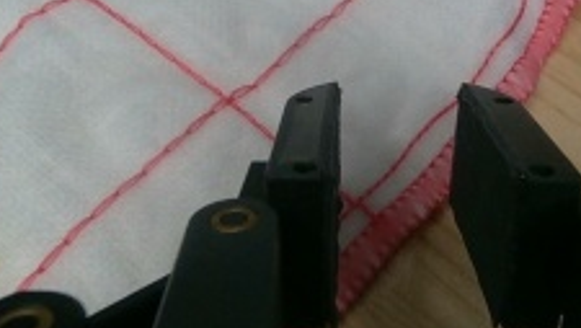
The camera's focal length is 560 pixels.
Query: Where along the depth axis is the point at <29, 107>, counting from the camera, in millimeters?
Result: 127 millimeters.
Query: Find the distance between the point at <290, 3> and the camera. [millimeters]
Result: 135 millimeters.
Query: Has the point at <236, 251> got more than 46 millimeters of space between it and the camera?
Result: Yes.
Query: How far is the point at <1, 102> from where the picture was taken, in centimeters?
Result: 12.8 centimeters.
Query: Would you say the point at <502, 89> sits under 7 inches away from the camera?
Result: Yes.
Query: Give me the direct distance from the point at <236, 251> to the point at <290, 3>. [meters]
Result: 0.088 meters.
